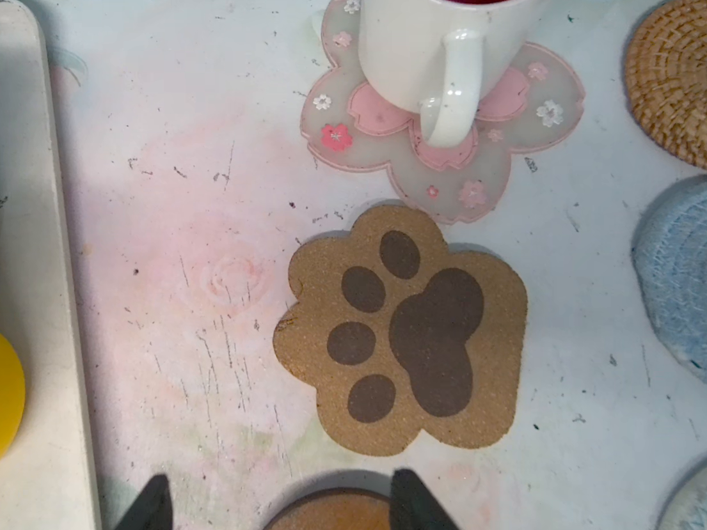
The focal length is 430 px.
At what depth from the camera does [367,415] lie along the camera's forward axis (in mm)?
224

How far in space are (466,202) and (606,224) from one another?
0.239 feet

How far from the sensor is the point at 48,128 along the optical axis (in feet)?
0.751

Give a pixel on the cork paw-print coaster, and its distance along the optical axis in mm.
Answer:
(402,332), 234 mm

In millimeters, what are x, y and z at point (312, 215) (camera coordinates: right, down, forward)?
(-25, -26, 246)

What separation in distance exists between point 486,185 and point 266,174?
4.84 inches

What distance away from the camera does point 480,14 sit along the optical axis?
0.177m

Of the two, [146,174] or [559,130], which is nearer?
[146,174]

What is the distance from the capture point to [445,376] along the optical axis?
0.231 metres

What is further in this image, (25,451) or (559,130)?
(559,130)

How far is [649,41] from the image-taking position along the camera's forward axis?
27.8 centimetres

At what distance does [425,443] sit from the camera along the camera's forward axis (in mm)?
226

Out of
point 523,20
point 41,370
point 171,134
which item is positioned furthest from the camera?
point 171,134

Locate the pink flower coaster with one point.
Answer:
(435, 158)

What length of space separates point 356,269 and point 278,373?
0.067 m

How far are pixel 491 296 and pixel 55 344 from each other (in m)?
0.236

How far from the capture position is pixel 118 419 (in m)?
0.212

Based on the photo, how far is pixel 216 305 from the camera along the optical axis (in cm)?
23.0

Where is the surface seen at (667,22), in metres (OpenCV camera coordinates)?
(0.176, -0.132, 0.282)
